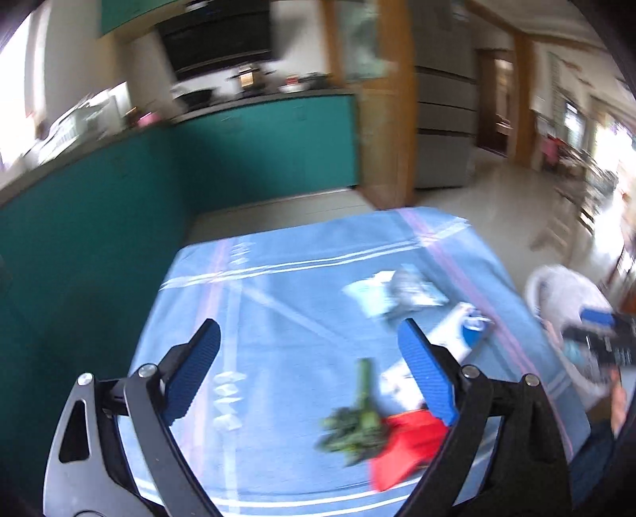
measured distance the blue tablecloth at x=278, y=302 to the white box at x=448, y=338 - 20.8 cm
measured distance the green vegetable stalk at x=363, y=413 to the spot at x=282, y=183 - 170.4 cm
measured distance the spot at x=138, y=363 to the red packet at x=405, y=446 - 30.3 cm
